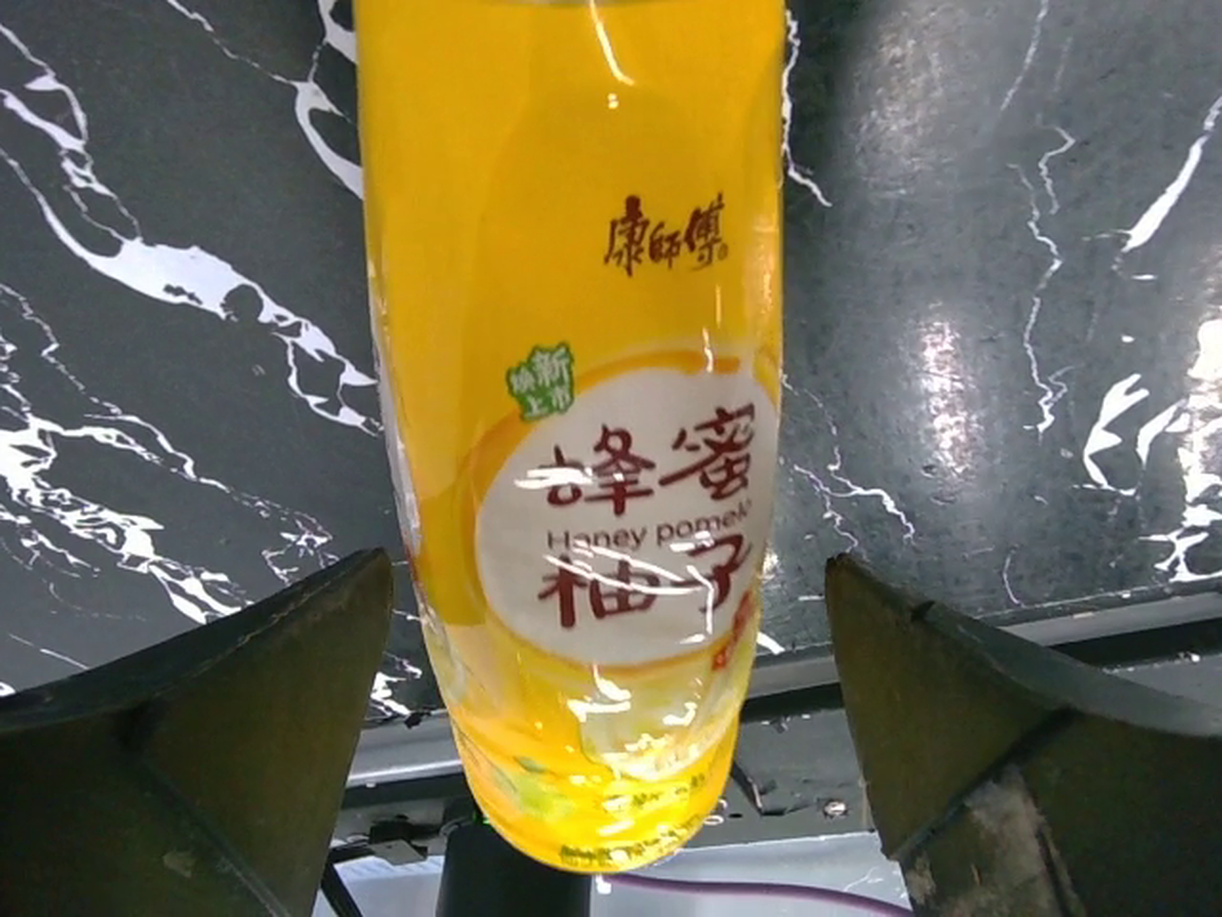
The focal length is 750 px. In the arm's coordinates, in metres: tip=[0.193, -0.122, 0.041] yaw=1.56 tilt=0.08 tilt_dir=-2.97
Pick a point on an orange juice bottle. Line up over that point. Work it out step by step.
Orange juice bottle: at (575, 157)
Going straight down, the gripper lands at: (608, 450)
Error right in the picture ≈ -0.004 m
Error up in the picture ≈ 0.086 m
Picture right, in the arm's axes = (cos(yaw), sin(yaw)) = (cos(1.56), sin(1.56)) = (0.011, 1.000)
Picture up, in the arm's axes = (-sin(yaw), cos(yaw)) = (-1.000, 0.011)
Move = error right * picture right + error up * picture up = -0.004 * (0.011, 1.000) + 0.086 * (-1.000, 0.011) = (-0.086, -0.003) m
Goal = tip + move = (0.193, -0.122) + (-0.086, -0.003) = (0.107, -0.125) m
Distance to move = sqrt((-0.086)^2 + (-0.003)^2) = 0.086 m
Lined up before the move (within 0.02 m)? 0.086 >= 0.02, so no
